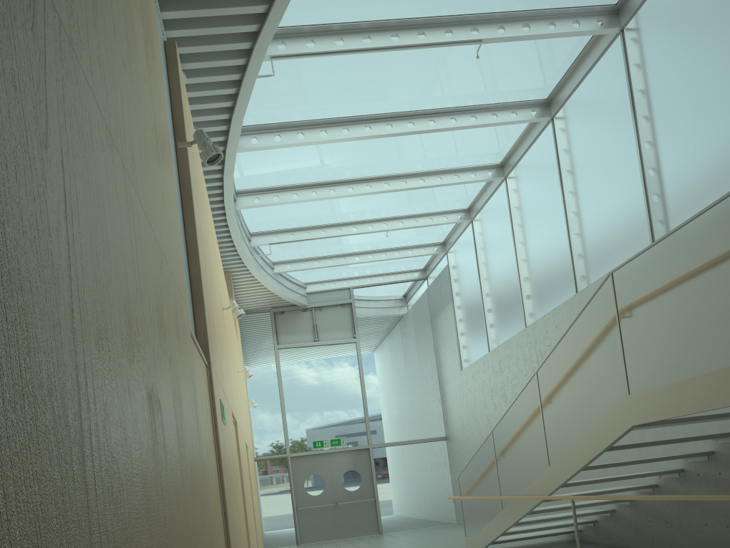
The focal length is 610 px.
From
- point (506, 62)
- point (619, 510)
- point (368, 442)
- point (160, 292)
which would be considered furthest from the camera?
point (368, 442)

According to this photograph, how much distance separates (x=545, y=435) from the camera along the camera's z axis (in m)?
6.13

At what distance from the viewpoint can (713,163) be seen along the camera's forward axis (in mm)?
6309

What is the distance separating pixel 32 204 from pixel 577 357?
5341 millimetres

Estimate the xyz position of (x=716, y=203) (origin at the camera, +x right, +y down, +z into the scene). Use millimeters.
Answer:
(2155, -404, 4023)

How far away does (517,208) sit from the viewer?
10655 mm

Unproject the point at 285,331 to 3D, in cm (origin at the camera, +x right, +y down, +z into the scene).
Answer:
(-191, 136, 1492)

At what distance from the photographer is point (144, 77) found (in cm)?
237

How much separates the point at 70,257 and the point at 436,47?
7039 mm

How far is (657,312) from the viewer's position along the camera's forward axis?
4502 millimetres

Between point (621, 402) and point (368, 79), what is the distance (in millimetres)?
5085

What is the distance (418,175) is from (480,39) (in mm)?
3409

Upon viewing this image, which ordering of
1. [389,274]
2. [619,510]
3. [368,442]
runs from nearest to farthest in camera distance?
[619,510] < [368,442] < [389,274]

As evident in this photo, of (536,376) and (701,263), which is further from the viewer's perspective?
(536,376)

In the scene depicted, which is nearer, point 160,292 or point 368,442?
point 160,292

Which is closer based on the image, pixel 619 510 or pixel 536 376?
pixel 536 376

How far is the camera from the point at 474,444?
12.6 meters

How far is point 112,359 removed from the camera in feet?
3.81

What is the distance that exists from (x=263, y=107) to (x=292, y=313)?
7.38 meters

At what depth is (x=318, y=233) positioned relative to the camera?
1211 centimetres

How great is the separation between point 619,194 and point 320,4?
391 cm

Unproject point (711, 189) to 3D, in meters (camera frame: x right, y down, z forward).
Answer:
(3.32, -0.76, 6.30)

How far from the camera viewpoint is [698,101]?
6.59m
